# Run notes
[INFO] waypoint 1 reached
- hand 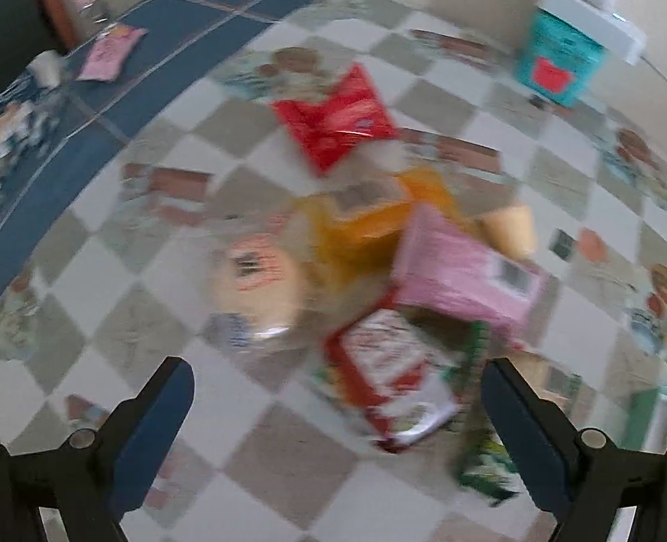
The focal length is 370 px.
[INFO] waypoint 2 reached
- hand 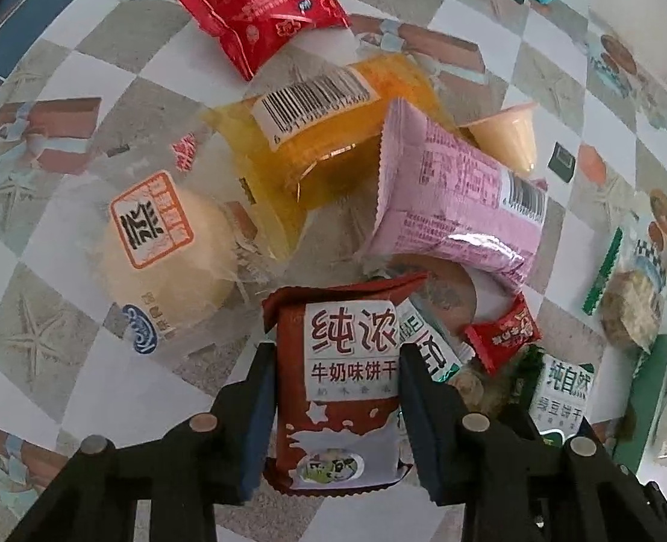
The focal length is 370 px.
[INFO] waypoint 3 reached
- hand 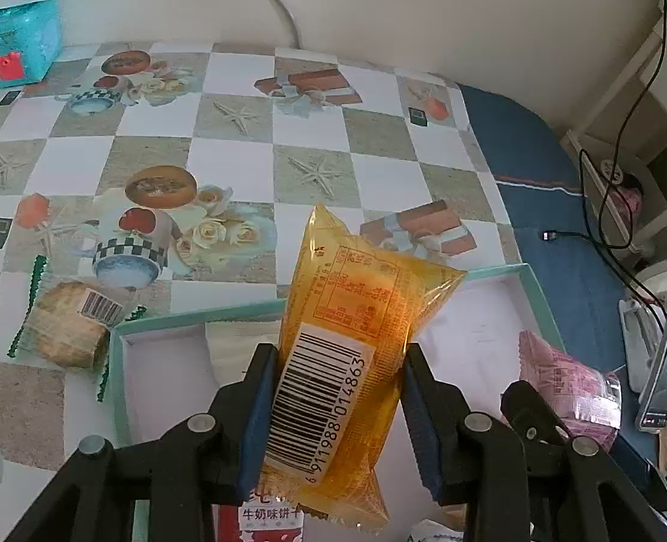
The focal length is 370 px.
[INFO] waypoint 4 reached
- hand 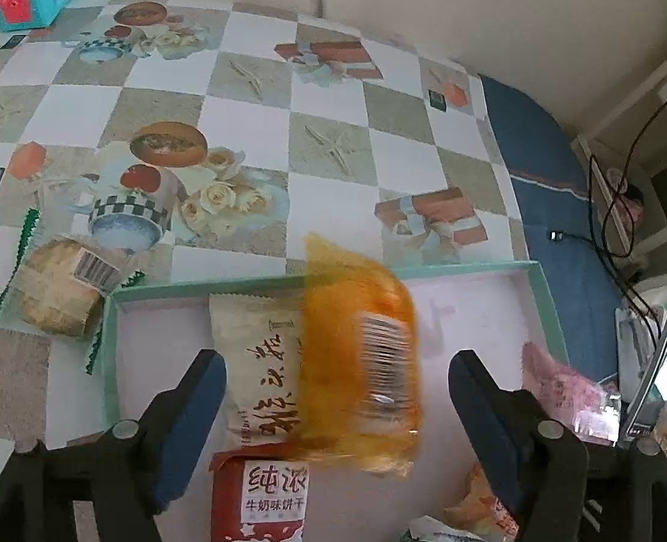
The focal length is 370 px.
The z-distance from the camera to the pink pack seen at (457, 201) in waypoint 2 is thirteen centimetres.
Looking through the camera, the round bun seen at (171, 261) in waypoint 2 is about twelve centimetres away.
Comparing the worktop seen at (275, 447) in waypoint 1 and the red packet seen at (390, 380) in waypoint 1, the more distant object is the worktop.
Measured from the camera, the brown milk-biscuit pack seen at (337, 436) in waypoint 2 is eleven centimetres away.
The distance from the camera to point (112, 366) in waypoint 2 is fifteen centimetres.
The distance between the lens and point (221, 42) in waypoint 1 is thirty-five centimetres.
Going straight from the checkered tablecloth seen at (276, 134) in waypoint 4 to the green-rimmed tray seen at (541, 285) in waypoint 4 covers twenty-three centimetres.
